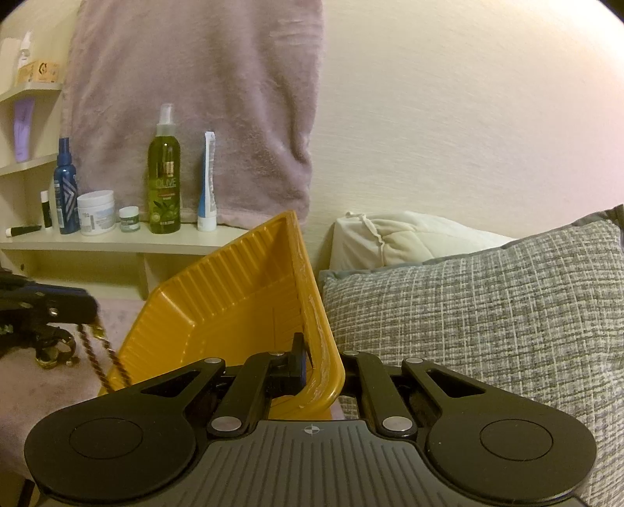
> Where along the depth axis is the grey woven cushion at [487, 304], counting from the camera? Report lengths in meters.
0.221 metres.
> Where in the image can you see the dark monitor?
I can't find the dark monitor in this picture.
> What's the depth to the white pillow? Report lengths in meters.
0.355 metres.
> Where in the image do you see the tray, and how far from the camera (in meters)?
[218, 312], 0.329 metres
